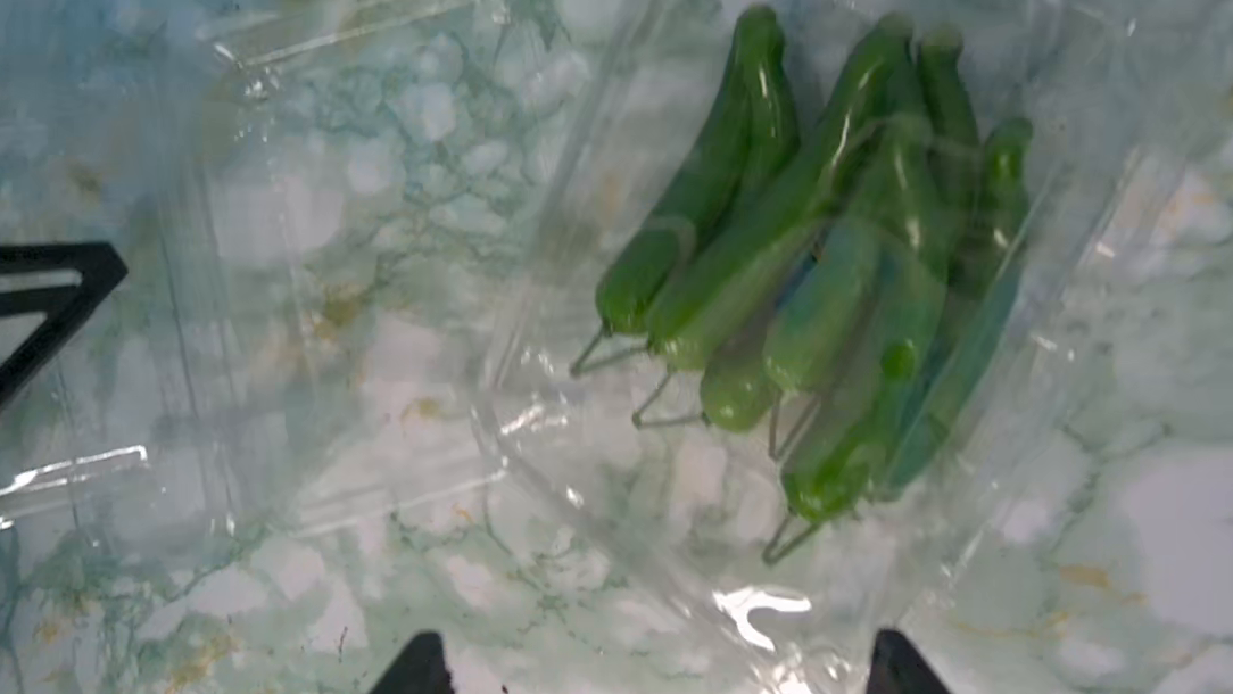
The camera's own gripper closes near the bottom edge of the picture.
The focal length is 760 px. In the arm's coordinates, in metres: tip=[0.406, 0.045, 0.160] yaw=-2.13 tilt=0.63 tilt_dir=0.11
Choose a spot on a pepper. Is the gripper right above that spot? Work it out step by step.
Pepper: at (711, 299)
Spot straight below the gripper: (807, 467)
Gap right in the picture ~ -0.024 m
Gap up in the picture ~ 0.039 m
Picture right, in the arm's axes = (cos(yaw), sin(yaw)) = (cos(-2.13), sin(-2.13)) = (-0.531, -0.848)
Picture up, in the arm's axes = (-sin(yaw), cos(yaw)) = (0.848, -0.531)
Move = gap right * picture right + gap up * picture up = -0.024 * (-0.531, -0.848) + 0.039 * (0.848, -0.531) = (0.046, 0.000) m
Goal = tip + move = (0.406, 0.045) + (0.046, 0.000) = (0.452, 0.045) m
Length of the move = sqrt(0.046**2 + 0.000**2) = 0.046 m
Lined up (within 0.02 m)? 0.046 >= 0.02, so no
